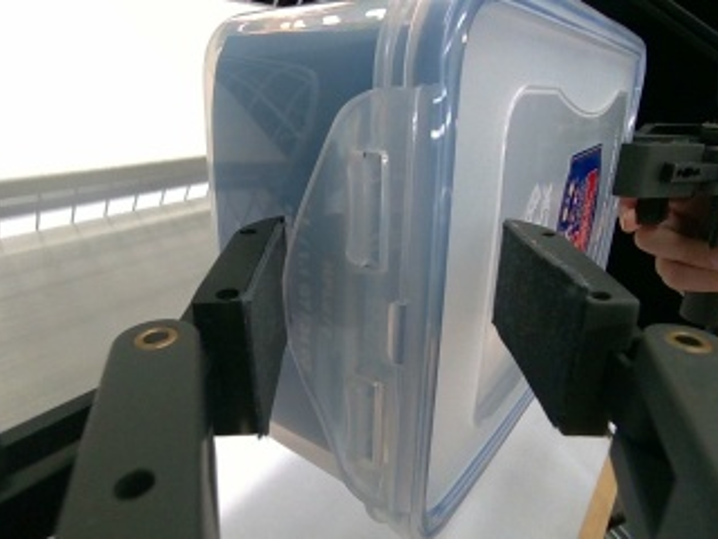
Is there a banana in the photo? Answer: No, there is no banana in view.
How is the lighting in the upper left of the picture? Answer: It is very bright there, with the area washed out to almost pure white.
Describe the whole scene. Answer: A translucent plastic container with a clipped lid and a blue and red label sits between the two dark jaws of a gripper. Fingers and another dark gripper-like device are visible at the right edge. Behind the container are a bright white area and a grey surface on the left, and a dark area on the right.
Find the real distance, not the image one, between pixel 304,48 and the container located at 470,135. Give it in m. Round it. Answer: Around 0.04m.
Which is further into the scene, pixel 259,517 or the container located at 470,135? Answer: Probably pixel 259,517.
